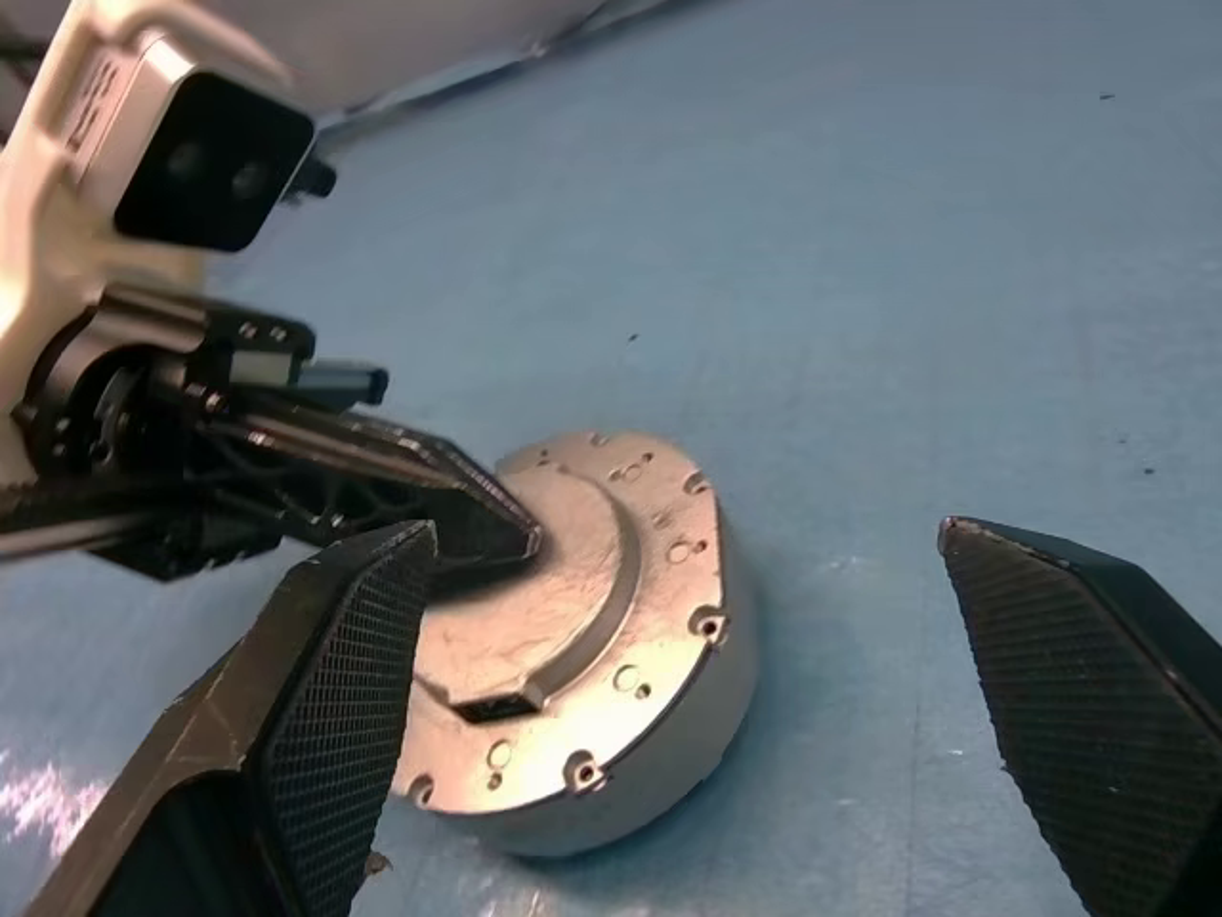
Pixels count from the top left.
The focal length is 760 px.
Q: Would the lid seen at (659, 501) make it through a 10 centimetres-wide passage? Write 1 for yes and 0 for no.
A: 1
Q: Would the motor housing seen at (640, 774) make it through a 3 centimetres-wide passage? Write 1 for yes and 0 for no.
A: 0
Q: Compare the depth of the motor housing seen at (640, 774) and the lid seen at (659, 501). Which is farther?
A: The lid is farther.
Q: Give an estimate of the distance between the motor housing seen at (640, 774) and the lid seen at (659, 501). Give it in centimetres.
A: Roughly 5.7 centimetres.
